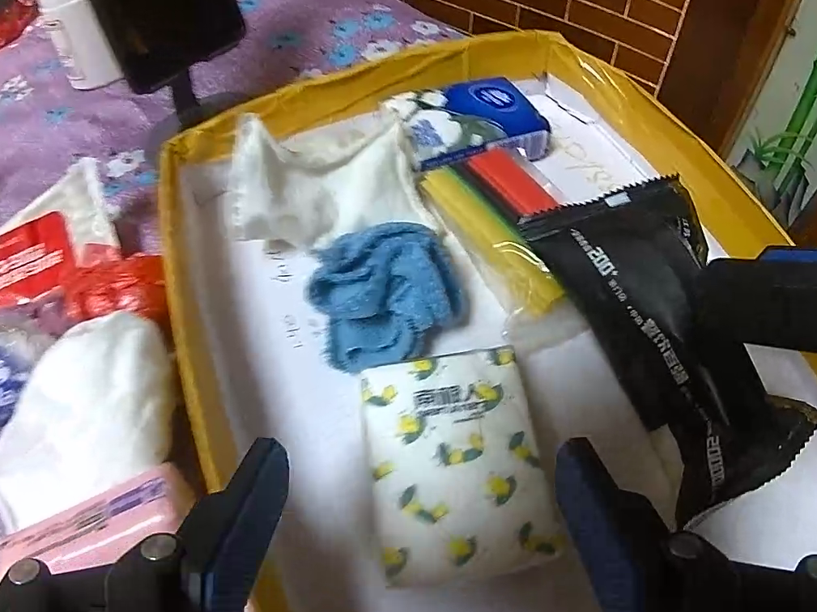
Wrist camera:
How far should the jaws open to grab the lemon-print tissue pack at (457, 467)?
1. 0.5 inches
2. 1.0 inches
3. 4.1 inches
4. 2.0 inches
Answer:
4. 2.0 inches
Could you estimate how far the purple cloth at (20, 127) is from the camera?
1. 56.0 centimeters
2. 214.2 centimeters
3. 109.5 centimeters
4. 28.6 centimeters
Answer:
4. 28.6 centimeters
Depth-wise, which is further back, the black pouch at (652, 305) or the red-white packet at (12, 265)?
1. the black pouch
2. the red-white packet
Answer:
2. the red-white packet
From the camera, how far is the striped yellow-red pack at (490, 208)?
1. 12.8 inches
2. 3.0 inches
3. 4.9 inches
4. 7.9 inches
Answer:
4. 7.9 inches
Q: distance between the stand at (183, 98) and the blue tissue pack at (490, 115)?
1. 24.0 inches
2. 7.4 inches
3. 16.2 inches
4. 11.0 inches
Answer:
2. 7.4 inches
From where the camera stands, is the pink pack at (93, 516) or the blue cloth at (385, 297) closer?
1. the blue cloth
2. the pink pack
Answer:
2. the pink pack
